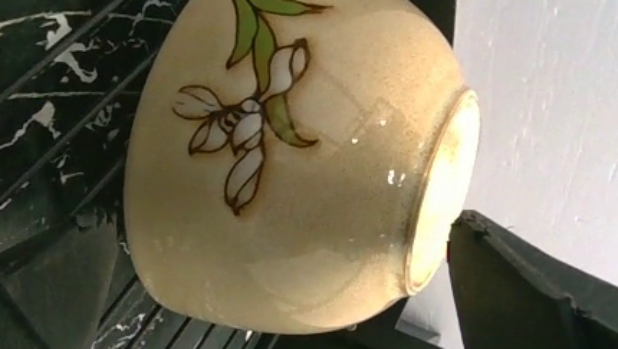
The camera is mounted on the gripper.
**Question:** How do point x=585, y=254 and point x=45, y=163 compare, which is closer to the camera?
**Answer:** Point x=45, y=163.

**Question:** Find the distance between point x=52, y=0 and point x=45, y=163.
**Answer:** 4.1 cm.

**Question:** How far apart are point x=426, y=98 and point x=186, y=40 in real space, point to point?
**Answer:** 5.9 cm.

